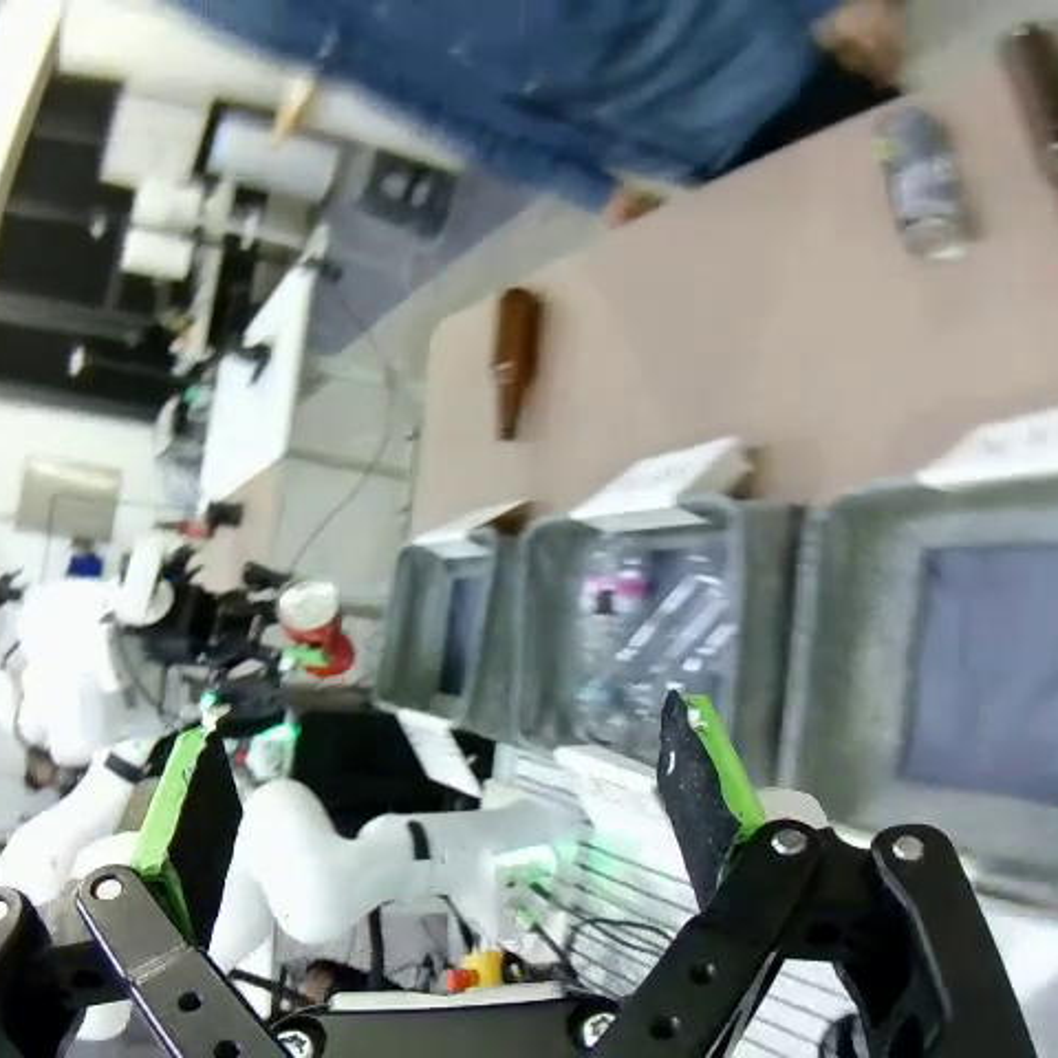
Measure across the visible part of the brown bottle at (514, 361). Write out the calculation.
Real size: about 19.2 cm
Endpoints: (508, 440), (520, 290)
Size in the image = sqrt((520 - 508)^2 + (440 - 290)^2) = 150 px
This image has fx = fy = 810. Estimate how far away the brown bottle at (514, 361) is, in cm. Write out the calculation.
Depth = focal length * real size / size in the image = 810 * 19.2 / 150 = 103.7 cm
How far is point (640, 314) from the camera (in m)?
0.80
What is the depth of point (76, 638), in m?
0.73
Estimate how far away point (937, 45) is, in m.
1.17
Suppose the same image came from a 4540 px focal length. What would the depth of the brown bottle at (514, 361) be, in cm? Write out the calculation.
Depth = focal length * real size / size in the image = 4540 * 19.2 / 150 = 581.1 cm
